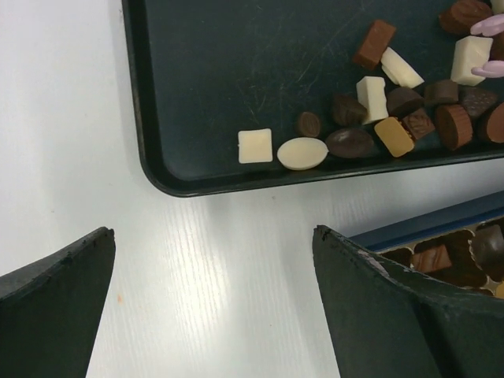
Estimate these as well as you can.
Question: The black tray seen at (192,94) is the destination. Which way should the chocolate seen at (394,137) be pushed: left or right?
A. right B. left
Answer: B. left

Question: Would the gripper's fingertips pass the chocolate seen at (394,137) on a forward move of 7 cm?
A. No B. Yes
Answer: A. No

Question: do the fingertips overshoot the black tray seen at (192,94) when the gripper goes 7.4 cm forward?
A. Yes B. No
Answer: B. No

